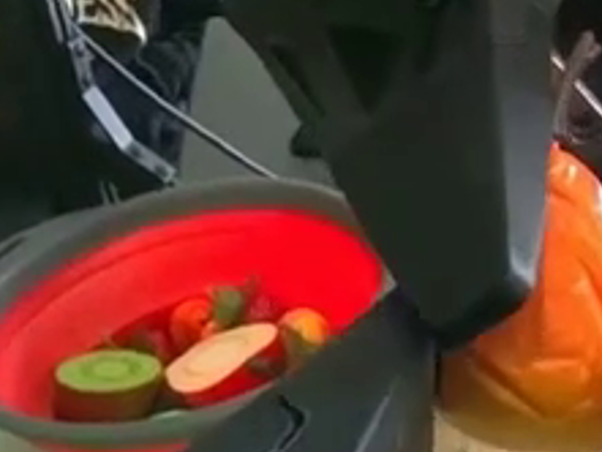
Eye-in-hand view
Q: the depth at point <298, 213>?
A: I'd say 19.7 inches.
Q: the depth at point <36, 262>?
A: I'd say 18.9 inches.
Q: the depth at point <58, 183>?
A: I'd say 24.1 inches.
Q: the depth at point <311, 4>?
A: I'd say 5.4 inches.
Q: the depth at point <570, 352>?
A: I'd say 3.6 inches.
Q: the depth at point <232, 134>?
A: I'd say 39.3 inches.
